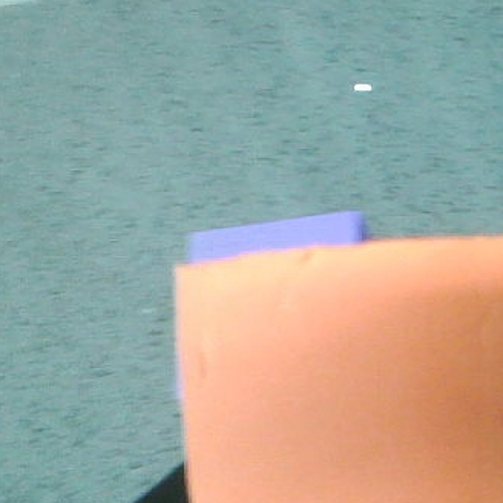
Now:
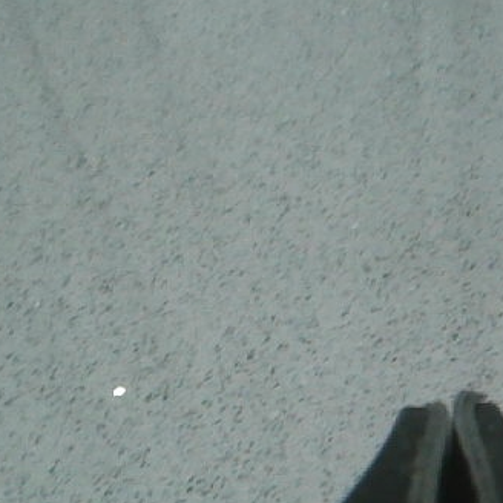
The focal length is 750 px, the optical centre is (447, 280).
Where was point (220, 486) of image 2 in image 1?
out of view
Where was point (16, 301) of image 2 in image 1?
out of view
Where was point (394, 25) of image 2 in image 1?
[73, 94]
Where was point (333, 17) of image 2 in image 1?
[6, 87]
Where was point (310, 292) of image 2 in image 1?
out of view
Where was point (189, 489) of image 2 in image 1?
out of view
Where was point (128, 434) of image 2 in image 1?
out of view
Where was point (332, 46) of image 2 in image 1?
out of view
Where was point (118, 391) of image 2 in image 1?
out of view
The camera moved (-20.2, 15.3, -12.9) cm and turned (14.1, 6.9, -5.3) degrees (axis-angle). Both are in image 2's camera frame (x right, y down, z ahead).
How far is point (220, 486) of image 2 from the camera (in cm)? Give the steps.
Match in image 1: out of view, so can't triangulate
Depth by eye ~ 29.2 cm
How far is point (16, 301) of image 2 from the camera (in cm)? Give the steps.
Match in image 1: out of view, so can't triangulate
Depth by eye ~ 35.9 cm
